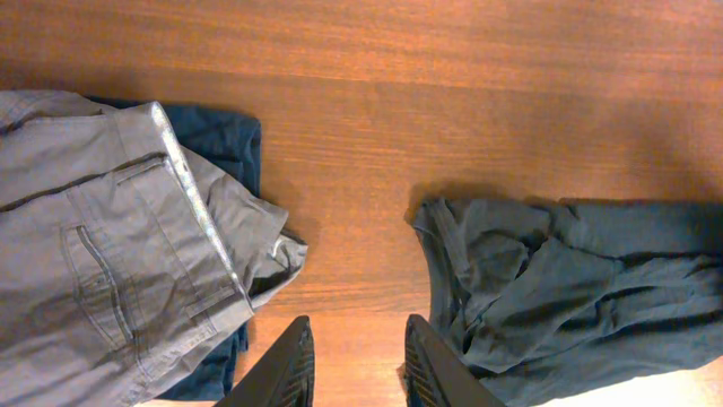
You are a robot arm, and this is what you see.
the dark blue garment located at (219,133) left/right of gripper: left
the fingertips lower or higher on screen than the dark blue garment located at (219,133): lower
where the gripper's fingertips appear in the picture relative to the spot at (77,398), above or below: above
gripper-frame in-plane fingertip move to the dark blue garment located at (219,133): 15.7 centimeters left; 3.5 centimeters down
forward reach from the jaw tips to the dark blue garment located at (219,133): 32.3 centimeters
